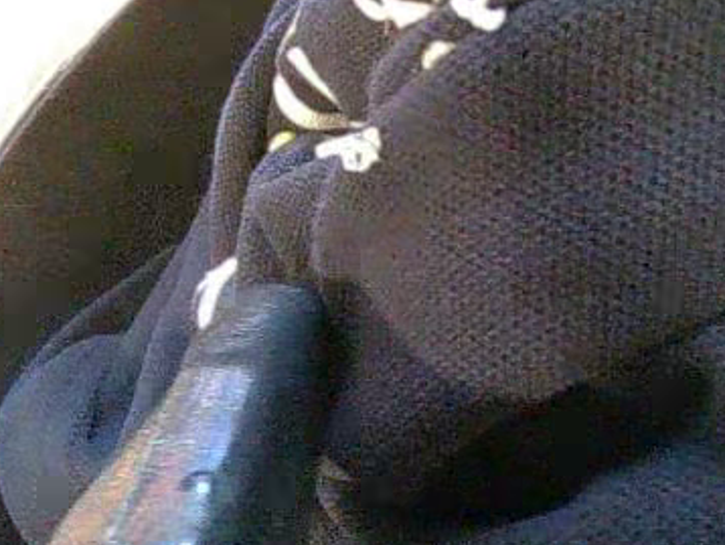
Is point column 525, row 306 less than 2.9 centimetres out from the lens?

No

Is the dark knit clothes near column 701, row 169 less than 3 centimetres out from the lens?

No

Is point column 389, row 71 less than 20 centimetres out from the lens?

Yes

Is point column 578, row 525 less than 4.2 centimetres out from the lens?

No

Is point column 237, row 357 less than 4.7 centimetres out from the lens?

No

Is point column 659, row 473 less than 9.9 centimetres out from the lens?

Yes

